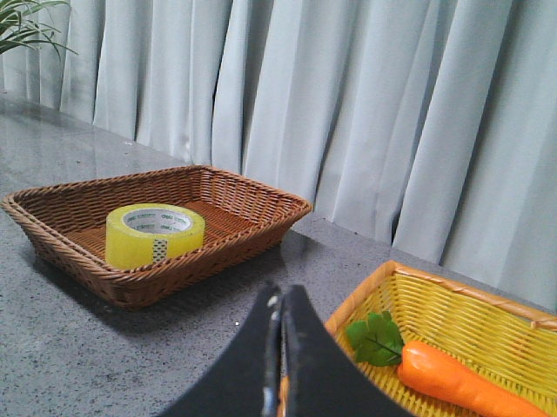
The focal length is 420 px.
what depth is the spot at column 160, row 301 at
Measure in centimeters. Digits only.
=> 45.8
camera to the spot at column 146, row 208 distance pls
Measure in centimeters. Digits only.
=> 52.8
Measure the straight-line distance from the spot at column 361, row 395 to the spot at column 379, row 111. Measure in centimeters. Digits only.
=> 62.7
